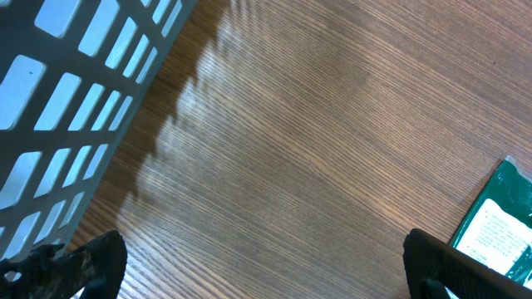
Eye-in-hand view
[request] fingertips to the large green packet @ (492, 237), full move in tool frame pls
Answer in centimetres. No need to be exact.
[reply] 21 centimetres to the right, 11 centimetres down and 11 centimetres forward
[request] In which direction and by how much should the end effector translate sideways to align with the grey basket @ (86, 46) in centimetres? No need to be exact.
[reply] 9 centimetres to the left
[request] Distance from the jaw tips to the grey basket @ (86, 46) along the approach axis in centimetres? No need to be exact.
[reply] 7 centimetres
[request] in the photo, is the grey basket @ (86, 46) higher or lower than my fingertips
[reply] higher
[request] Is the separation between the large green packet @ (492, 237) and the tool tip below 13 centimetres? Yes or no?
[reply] no
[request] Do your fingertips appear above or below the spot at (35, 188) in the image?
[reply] below
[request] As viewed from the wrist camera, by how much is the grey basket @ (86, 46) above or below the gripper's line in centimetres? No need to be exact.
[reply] 6 centimetres up
